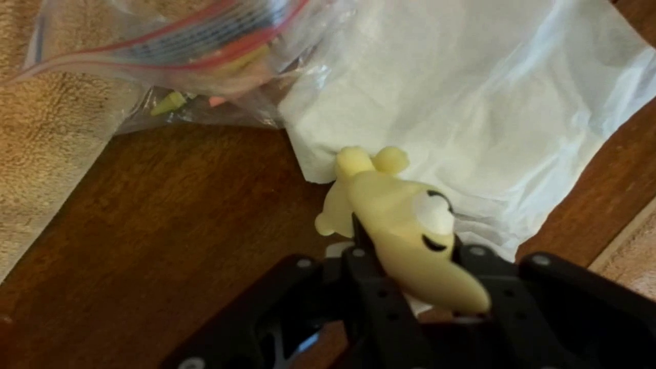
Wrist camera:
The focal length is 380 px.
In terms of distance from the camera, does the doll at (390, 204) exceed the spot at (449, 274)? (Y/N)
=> Y.
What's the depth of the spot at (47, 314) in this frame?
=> Estimated at 0.204 m.
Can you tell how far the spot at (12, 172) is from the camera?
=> 0.173 m from the camera.
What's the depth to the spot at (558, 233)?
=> Looks like 0.266 m.
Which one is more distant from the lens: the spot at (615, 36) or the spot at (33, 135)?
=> I think the spot at (615, 36).
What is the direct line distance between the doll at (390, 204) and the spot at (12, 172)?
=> Roughly 0.172 m.
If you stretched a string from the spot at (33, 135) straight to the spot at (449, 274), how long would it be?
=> About 0.187 m, straight-line.
